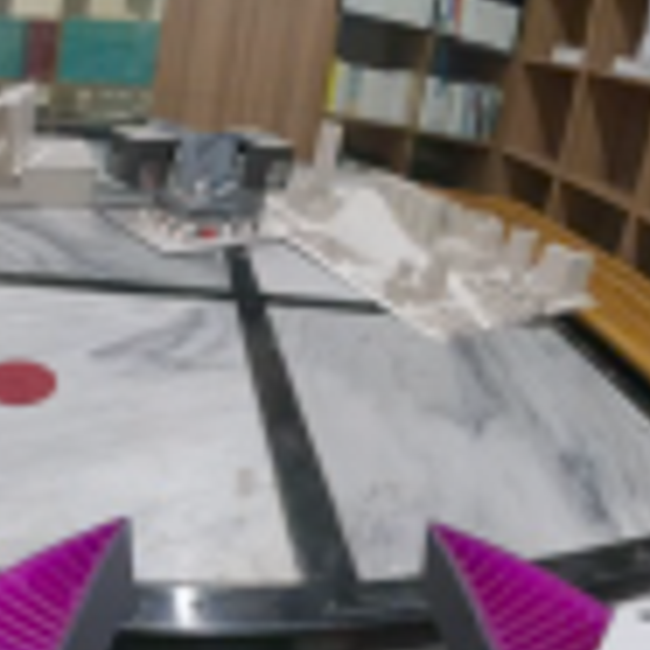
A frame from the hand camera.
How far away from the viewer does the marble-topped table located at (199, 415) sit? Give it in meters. approx. 0.651 m
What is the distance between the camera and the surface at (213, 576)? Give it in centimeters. approx. 45.4 cm
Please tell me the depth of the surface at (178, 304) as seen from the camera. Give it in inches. approx. 34.8 in
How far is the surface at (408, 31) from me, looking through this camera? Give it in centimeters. approx. 276.2 cm
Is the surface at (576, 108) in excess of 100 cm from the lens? yes
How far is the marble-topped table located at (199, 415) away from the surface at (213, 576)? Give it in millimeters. approx. 228 mm
